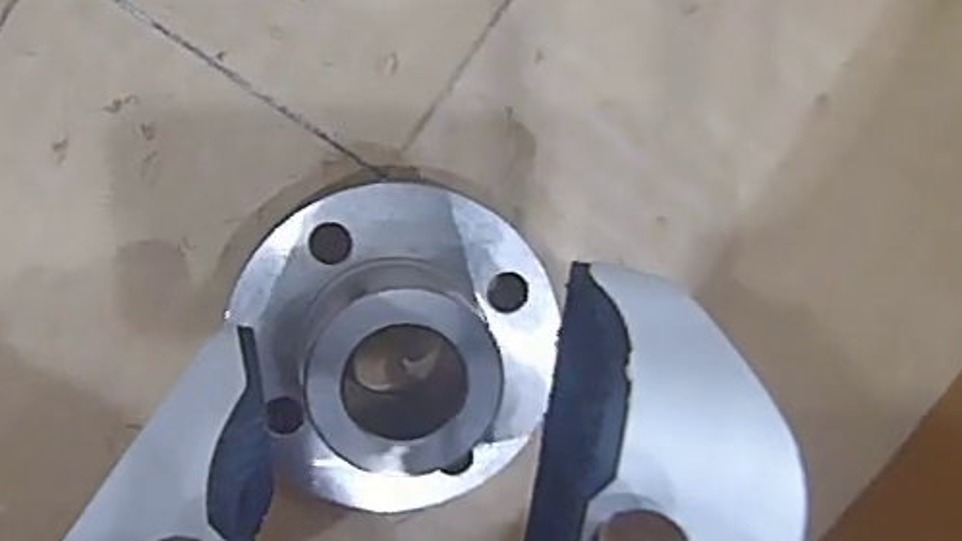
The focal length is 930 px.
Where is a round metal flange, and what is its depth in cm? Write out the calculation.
Position in the image: (398, 370)
Opposite edges: (356, 186), (453, 496)
Size in the image = sqrt((453 - 356)**2 + (496 - 186)**2) = 325 px
Physical size ~ 5.4 cm
Distance = focal length * physical size / size in the image = 930 * 5.4 / 325 = 15.5 cm
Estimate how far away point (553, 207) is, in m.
0.148
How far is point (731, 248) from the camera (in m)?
0.154
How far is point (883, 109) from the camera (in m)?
0.149
